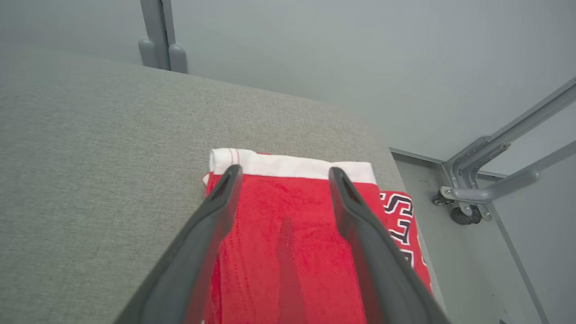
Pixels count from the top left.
* **camera depth of the garment at (399,219):** 22.4cm.
* **the caster at (468,211) camera depth:** 76.6cm.
* **pixel (438,60) depth estimate:** 54.9cm.
* **distance from camera to pixel (76,16):** 46.9cm.
* **less depth (pixel (517,76) vs pixel (509,24)):** Pixel (509,24).
